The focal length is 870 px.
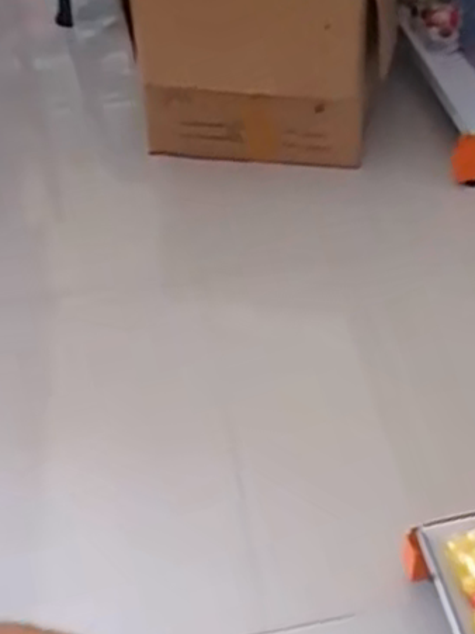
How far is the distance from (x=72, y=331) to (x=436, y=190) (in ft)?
2.291

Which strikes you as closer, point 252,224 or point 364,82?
point 364,82

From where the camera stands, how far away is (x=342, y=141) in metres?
1.536

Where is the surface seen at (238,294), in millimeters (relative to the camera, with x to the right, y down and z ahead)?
(2, -41, 1569)

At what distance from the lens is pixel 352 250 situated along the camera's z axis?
1.525 meters

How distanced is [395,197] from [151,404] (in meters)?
0.573

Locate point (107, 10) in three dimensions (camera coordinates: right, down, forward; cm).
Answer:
(-38.6, -91.0, 256.6)

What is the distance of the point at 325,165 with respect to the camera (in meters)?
1.577

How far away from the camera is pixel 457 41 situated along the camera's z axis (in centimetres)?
161.7

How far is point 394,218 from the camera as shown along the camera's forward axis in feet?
4.981

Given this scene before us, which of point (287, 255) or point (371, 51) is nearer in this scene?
point (371, 51)

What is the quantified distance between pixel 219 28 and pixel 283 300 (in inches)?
18.93

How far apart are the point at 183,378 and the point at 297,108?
52.3 centimetres

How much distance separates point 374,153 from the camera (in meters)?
1.550

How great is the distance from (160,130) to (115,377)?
1.536ft

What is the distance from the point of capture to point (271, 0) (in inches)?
53.87

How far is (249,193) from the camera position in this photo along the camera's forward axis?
1.659m

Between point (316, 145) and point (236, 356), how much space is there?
1.334ft

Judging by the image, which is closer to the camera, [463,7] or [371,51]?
[371,51]

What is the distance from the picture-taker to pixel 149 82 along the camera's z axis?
1.541m

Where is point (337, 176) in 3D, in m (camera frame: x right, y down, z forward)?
(0.185, -0.259, 1.582)
